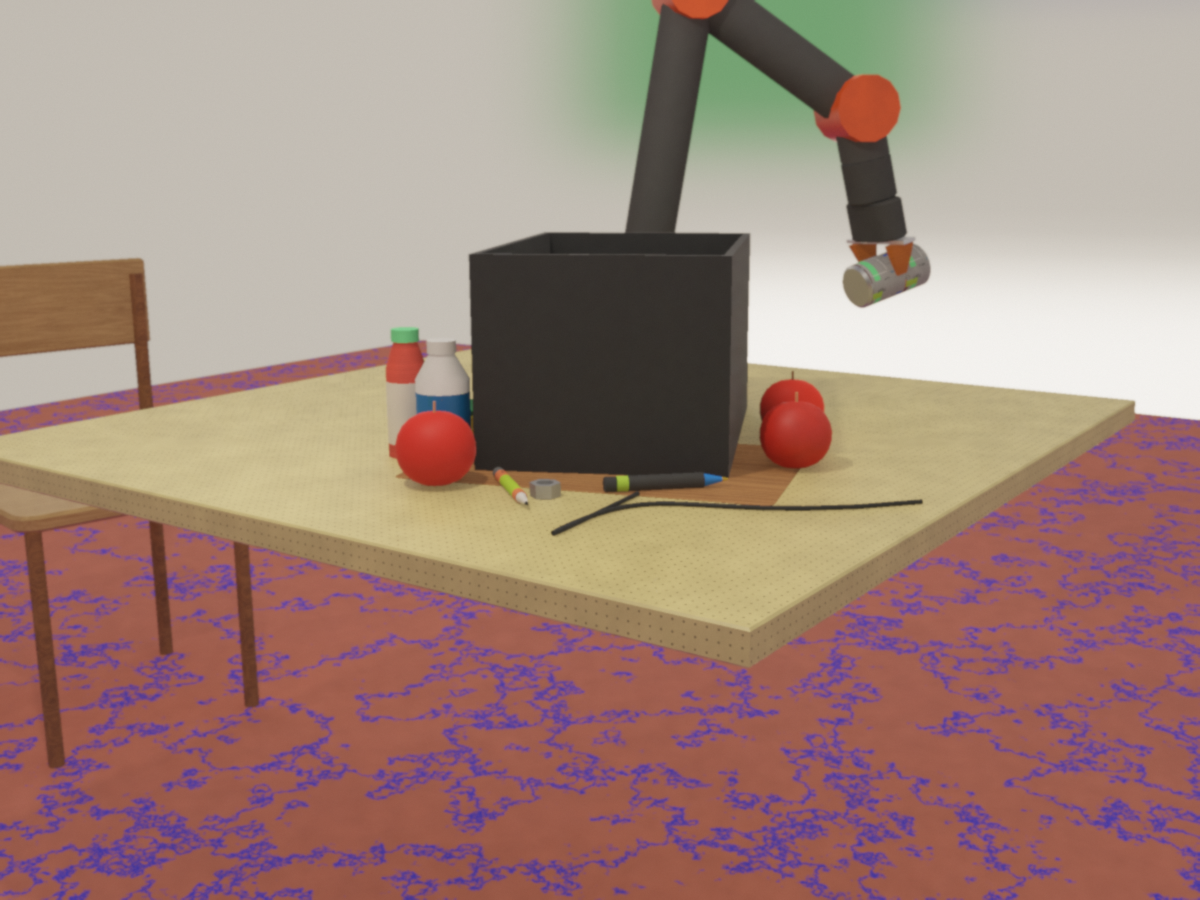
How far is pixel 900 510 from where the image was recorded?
1.187 metres

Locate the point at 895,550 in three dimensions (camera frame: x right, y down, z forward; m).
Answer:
(0.246, 0.084, 1.090)

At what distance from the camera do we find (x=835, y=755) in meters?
2.346

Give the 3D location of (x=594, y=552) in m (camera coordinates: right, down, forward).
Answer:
(-0.004, 0.083, 1.066)

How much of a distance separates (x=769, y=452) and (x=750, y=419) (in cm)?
27.0

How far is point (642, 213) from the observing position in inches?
72.10

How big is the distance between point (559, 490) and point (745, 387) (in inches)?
17.46

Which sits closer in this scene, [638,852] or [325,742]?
[638,852]

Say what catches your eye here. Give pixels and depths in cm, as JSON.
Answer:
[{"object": "can", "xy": [883, 278], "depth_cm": 190.5}]

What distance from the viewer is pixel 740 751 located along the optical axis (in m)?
2.363

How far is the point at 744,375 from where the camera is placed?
1573 millimetres

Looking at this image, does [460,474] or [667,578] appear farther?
[460,474]

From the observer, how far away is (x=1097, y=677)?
2688 millimetres

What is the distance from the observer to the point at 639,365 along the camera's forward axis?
50.96 inches

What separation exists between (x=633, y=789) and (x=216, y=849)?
680 mm

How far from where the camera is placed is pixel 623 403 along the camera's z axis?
1305 mm

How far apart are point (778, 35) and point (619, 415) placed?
0.764m
